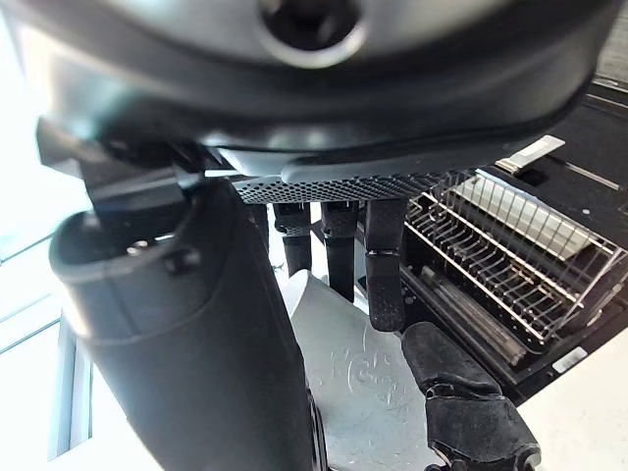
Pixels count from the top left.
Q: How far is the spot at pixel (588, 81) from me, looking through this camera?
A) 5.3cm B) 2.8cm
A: A
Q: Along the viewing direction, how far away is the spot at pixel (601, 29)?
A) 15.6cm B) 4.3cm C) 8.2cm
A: B
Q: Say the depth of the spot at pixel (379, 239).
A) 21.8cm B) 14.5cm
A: B
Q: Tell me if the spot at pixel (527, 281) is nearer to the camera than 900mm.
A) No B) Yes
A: B
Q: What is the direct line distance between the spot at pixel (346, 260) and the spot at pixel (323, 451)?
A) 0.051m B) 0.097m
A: B
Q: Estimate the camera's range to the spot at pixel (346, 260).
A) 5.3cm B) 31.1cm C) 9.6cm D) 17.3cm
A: D
